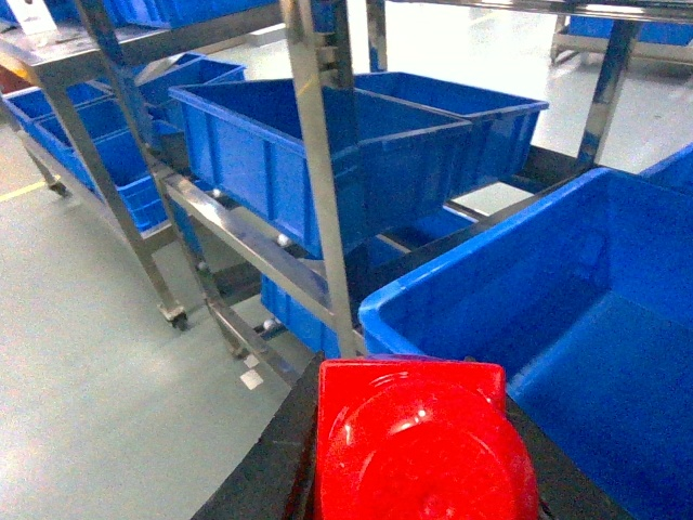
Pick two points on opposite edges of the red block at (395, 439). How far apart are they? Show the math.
Physical size: about 3.1 cm
Edges: (317, 439), (520, 439)
Apparent size = 520 - 317 = 203 px
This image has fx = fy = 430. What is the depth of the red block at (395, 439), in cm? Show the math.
Distance from the camera = focal length * physical size / apparent size = 430 * 3.1 / 203 = 6.6 cm
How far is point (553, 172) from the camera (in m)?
1.03
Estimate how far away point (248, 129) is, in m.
0.65
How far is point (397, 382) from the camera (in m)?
0.07
